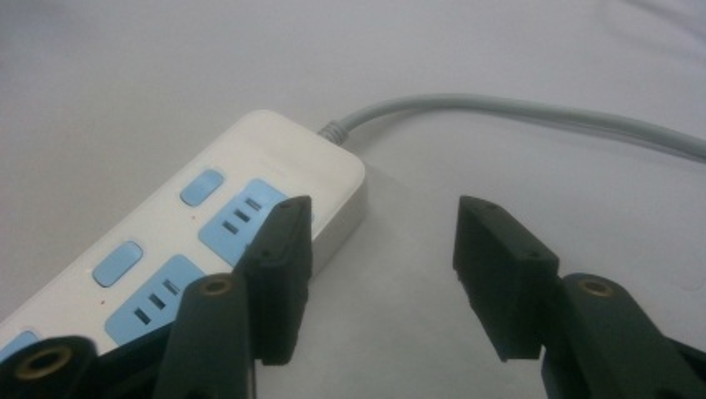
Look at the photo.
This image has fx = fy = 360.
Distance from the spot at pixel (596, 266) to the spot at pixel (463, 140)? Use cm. 8.5 centimetres
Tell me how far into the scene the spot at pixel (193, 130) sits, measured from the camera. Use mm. 209 millimetres
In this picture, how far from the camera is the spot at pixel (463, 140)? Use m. 0.193 metres
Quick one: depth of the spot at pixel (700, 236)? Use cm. 15.7 centimetres
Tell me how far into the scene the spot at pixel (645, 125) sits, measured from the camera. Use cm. 18.7 centimetres
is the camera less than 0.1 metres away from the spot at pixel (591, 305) Yes
